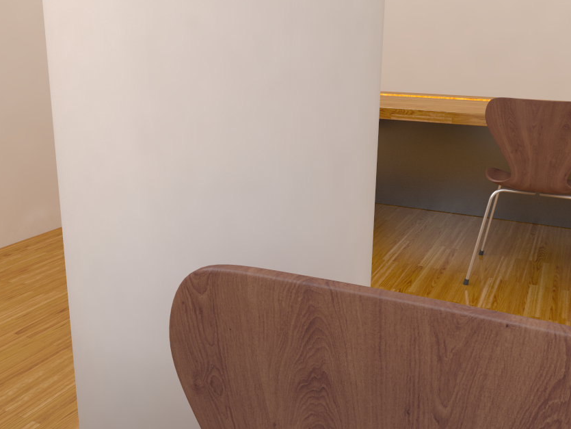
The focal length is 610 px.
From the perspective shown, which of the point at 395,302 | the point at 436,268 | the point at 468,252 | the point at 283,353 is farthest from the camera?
the point at 468,252

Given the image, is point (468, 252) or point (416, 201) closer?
point (468, 252)

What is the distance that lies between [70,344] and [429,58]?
3818 mm

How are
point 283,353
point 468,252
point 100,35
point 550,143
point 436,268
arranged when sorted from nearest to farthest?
point 283,353 < point 100,35 < point 550,143 < point 436,268 < point 468,252

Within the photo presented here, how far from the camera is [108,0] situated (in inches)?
23.8

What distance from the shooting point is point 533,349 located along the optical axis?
0.40 m

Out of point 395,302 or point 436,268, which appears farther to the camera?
point 436,268

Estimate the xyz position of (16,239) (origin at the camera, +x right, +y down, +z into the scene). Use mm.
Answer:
(-1156, 105, 2648)

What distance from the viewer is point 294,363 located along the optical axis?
480 mm

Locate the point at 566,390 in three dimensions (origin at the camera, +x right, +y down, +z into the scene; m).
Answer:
(0.18, 0.11, 0.39)

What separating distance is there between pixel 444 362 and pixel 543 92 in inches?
178

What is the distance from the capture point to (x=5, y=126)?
251cm

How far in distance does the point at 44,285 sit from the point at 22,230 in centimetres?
57

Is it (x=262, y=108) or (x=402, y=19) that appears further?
(x=402, y=19)

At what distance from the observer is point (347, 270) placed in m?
0.75

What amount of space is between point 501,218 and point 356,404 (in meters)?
2.80

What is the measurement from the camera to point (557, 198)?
2.92 metres

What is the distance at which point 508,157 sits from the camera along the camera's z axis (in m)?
2.09

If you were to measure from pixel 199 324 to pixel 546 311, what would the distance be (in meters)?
1.80

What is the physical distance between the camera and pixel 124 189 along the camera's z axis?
2.16 feet

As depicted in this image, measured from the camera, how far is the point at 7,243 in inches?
103

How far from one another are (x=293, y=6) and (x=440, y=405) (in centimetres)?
40

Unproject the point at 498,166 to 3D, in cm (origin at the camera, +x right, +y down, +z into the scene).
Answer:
(106, -24, 300)
